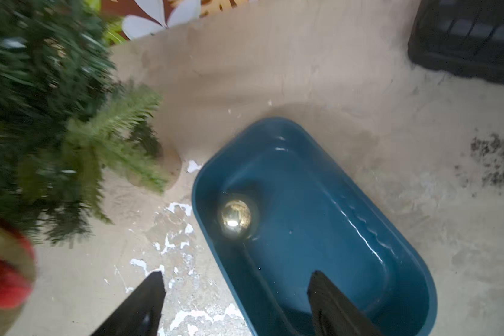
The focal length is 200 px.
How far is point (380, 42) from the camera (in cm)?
30.1
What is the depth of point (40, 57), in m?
0.14
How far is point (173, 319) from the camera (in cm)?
29.8
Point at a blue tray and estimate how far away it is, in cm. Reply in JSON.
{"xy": [323, 229], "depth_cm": 25.9}
